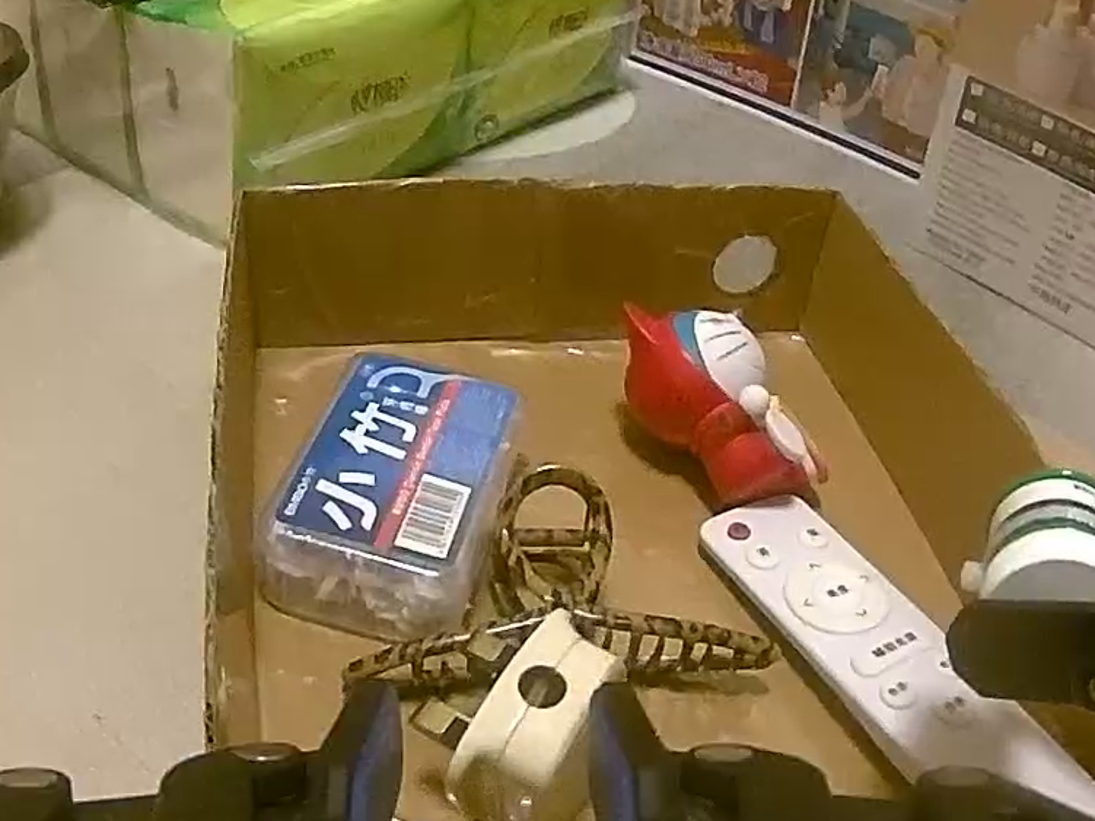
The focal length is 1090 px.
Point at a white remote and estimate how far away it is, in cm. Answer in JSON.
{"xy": [852, 626], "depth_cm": 27.5}
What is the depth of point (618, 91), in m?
0.57
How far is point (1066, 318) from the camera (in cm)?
42.7
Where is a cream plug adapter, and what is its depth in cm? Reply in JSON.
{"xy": [531, 728], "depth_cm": 20.8}
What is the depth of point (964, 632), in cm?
18.5
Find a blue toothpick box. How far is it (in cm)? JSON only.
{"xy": [390, 495], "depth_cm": 27.6}
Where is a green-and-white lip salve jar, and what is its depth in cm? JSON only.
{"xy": [1056, 538], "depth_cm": 17.9}
